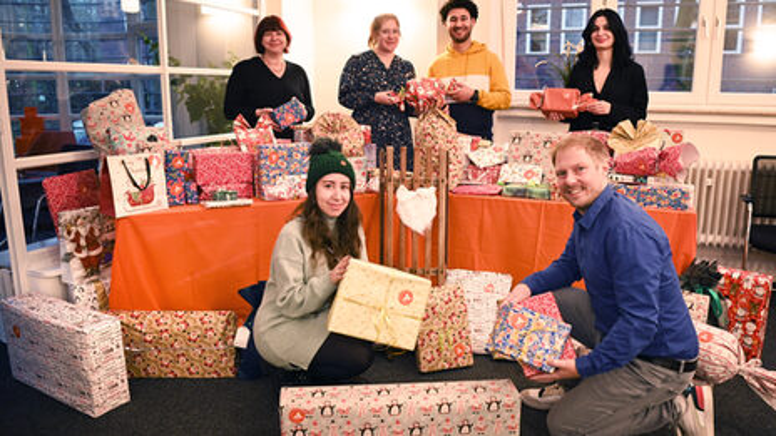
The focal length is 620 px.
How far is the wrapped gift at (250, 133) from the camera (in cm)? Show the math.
Edge pixels: (233, 132), (274, 132)
Real size ≈ 21.0 cm
Size in the image = 274 - 233 = 41 px
Depth = focal length * real size / size in the image = 620 * 21.0 / 41 = 317.6 cm
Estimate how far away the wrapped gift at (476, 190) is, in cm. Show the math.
Edge pixels: (453, 189), (502, 189)
Real size ≈ 25.5 cm
Size in the image = 502 - 453 = 49 px
Depth = focal length * real size / size in the image = 620 * 25.5 / 49 = 322.7 cm
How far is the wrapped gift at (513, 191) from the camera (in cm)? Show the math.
Edge pixels: (502, 189), (527, 191)
Real size ≈ 13.1 cm
Size in the image = sqrt((527 - 502)^2 + (191 - 189)^2) = 25 px
Depth = focal length * real size / size in the image = 620 * 13.1 / 25 = 324.9 cm
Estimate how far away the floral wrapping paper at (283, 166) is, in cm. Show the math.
Edge pixels: (270, 143), (270, 199)
Real size ≈ 27.7 cm
Size in the image = 199 - 143 = 56 px
Depth = focal length * real size / size in the image = 620 * 27.7 / 56 = 306.7 cm
